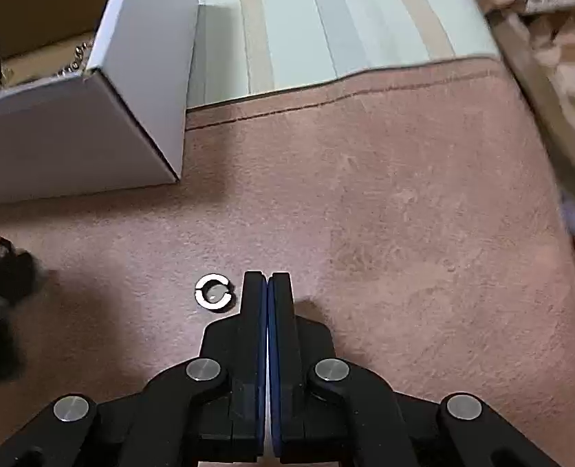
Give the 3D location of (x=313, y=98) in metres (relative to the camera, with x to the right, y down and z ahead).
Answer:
(0.012, -0.058, 0.176)

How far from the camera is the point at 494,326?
13.2cm

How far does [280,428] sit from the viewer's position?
0.07m

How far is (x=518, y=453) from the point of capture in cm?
5.8

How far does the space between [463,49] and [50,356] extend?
227mm

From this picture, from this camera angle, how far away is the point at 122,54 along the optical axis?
11.8 centimetres

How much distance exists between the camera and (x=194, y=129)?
179 millimetres

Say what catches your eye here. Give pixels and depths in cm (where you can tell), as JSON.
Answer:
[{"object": "split silver ring", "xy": [212, 292]}, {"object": "pink mat", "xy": [393, 204], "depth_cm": 15.4}]

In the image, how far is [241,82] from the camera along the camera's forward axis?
0.610ft

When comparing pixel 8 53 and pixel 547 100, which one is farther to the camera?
pixel 547 100

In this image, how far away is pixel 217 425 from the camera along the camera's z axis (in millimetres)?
72

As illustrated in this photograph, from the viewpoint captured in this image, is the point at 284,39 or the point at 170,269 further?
the point at 284,39

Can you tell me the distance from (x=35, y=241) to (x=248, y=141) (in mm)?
109

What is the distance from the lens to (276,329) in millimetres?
100

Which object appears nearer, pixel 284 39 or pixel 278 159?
pixel 278 159

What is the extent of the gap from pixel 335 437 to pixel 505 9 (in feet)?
1.89

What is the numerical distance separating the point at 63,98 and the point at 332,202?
0.10 m

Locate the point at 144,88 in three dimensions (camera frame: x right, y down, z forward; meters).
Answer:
(-0.050, -0.050, 0.136)
